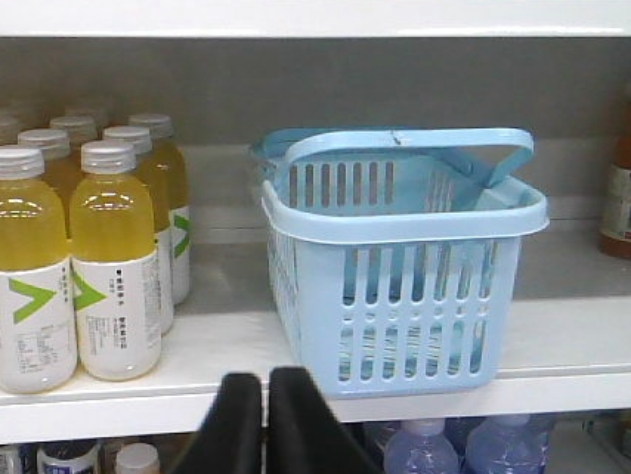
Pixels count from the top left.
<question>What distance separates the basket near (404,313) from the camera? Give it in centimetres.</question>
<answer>52.7 centimetres.</answer>
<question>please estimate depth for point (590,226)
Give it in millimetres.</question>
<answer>957 millimetres.</answer>
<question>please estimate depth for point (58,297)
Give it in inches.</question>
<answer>20.7 inches.</answer>
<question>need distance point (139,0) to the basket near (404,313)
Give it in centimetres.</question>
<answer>27.8 centimetres.</answer>
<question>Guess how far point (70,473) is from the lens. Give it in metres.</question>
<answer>0.673 metres.</answer>
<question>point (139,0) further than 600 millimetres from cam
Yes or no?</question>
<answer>No.</answer>
